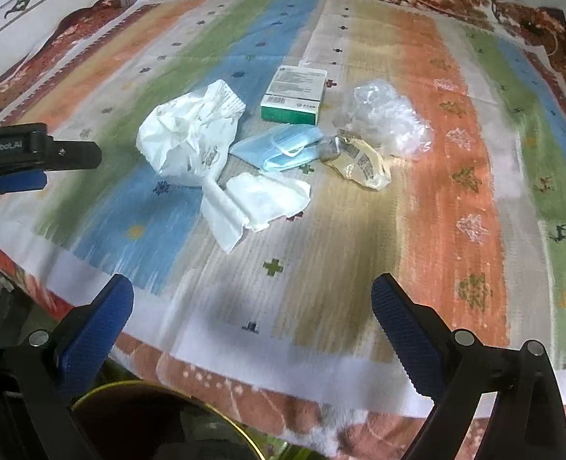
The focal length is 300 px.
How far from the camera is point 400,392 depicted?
19.0 centimetres

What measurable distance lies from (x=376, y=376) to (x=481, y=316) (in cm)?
11.5

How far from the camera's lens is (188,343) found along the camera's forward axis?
21.8 cm

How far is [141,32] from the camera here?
1.849 ft

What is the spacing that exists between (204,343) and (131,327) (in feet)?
0.23

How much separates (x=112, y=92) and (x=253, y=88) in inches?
10.21

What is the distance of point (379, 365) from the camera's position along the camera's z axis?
0.666 feet

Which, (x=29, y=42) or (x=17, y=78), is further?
(x=29, y=42)

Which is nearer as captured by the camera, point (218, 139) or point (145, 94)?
point (218, 139)

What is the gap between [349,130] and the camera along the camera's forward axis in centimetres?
30.3

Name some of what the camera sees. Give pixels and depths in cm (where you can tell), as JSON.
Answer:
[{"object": "white tissue", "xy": [255, 199], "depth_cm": 26.1}, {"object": "clear plastic wad", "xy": [385, 117]}, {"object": "yellowish wrapper", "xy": [361, 165], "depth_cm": 28.8}, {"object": "blue face mask", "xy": [279, 148], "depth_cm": 28.6}, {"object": "crumpled white bag", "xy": [187, 132], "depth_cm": 27.6}]

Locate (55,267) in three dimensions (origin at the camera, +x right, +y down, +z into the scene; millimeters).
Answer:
(-237, 48, 244)

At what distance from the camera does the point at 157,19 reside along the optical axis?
60.8cm

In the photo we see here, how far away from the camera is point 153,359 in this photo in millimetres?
221

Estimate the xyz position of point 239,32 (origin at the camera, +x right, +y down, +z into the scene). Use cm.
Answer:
(-8.0, -39.8, 50.1)

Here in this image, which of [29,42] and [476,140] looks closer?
[476,140]

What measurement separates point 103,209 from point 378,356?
30.7 cm

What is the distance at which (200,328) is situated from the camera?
223mm
